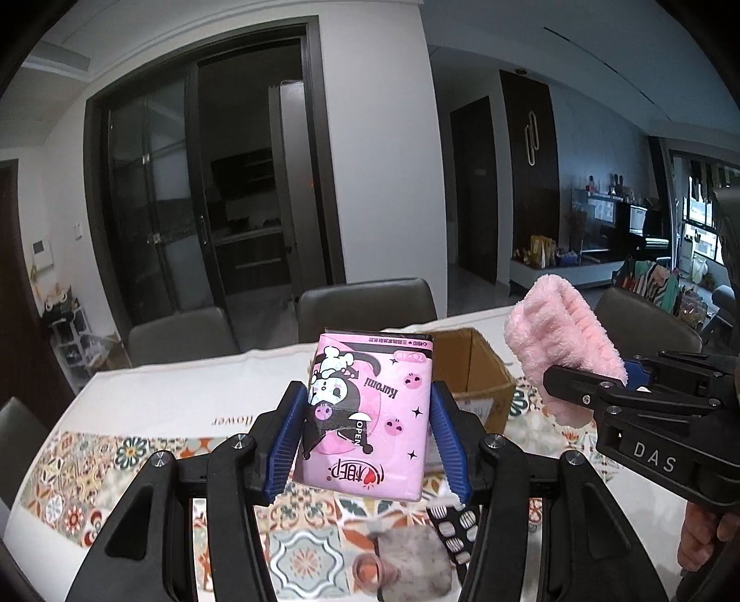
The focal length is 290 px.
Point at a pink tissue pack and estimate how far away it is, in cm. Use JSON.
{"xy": [363, 444], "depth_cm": 9.7}
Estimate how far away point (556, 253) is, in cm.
219.3
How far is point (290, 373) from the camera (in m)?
0.588
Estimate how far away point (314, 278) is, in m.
1.612
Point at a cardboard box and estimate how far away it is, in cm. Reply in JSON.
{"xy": [479, 381], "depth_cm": 37.6}
